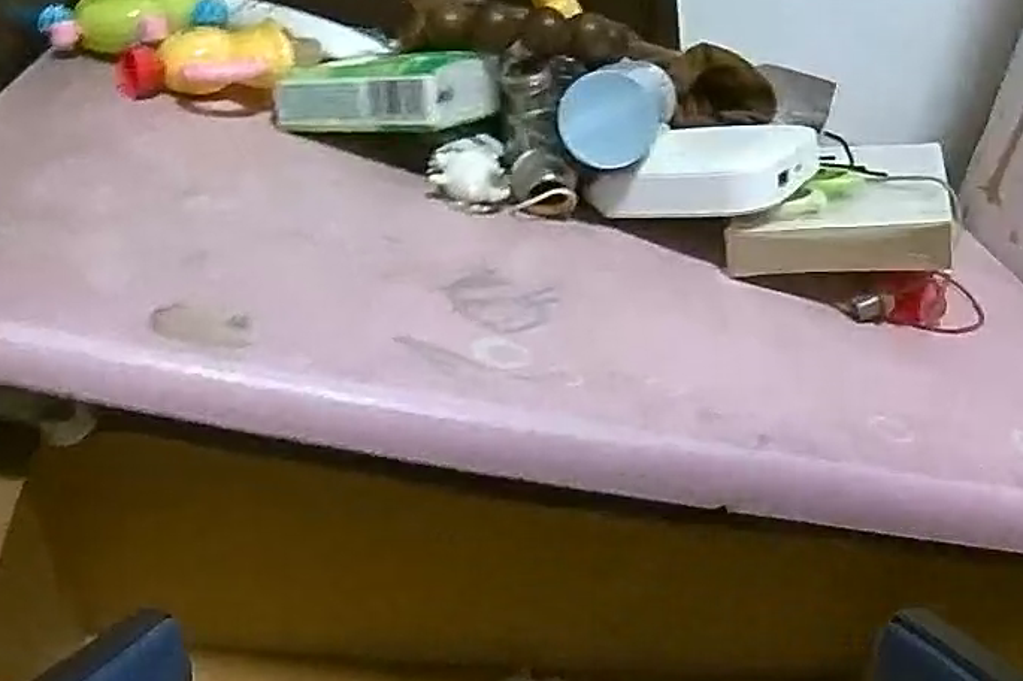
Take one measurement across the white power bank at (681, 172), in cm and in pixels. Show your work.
True span: about 8.5 cm
Edge pixels: (597, 175), (815, 169)
Span in the image = sqrt((815 - 597)^2 + (175 - 169)^2) = 218 px
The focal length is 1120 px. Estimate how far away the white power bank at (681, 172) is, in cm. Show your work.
Distance = focal length * true span / span in the image = 1120 * 8.5 / 218 = 43.7 cm
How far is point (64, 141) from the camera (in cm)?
36.6
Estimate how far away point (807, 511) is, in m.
0.301
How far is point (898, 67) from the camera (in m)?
0.668
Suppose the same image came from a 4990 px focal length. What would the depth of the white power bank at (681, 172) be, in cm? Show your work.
Distance = focal length * true span / span in the image = 4990 * 8.5 / 218 = 194.6 cm
